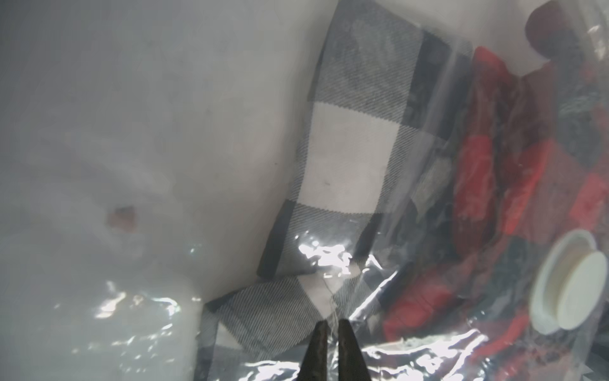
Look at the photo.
1. Now find how far the grey-and-white plaid cloth at <345, 158> is from the surface at <469, 81>. No need to be exact.
A straight line from the surface at <469, 81> to the grey-and-white plaid cloth at <345, 158> would be 0.08 meters long.
2. Between the surface at <64, 195> and the surface at <461, 176>, which is at greater depth?
In this photo, of the surface at <64, 195> and the surface at <461, 176>, the more distant one is the surface at <461, 176>.
3. dist the surface at <349, 22> to the surface at <135, 231>? No need to be exact.
Measured in 3D, the distance from the surface at <349, 22> to the surface at <135, 231> is 0.12 meters.
4. Checking: how far is the surface at <461, 176> from the surface at <64, 195>? No need to be exact.
As the crow flies, the surface at <461, 176> to the surface at <64, 195> is 0.17 meters.
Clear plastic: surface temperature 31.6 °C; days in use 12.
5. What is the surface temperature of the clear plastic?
The surface temperature of the clear plastic is 31.6 °C.
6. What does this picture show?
Black, white and red checked fabric lies on a pale surface, partly covered by clear shiny plastic with a round white cap-like piece, with dark gripper tips at the bottom edge.
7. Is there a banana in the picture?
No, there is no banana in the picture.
